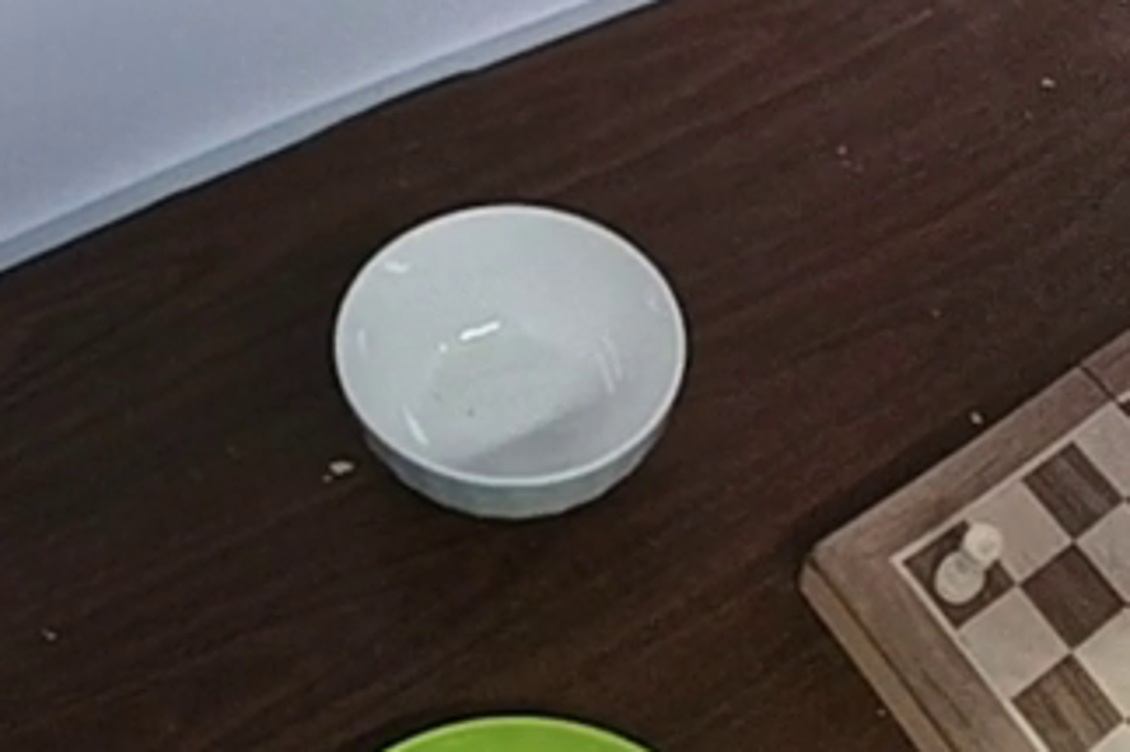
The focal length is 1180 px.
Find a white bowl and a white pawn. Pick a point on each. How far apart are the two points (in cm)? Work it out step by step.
White bowl: at (512, 348), depth ≈ 44.2 cm
White pawn: at (963, 568), depth ≈ 36.1 cm
Gap in the image plane ≈ 16.5 cm
Depth gap = 44.2 - 36.1 = 8.1 cm
Straight-line distance = sqrt(gap in the image plane^2 + depth gap^2) = sqrt(16.5^2 + 8.1^2) = 18.4 cm
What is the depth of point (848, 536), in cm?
37.9
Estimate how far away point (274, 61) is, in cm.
56.8
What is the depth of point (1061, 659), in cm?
33.9
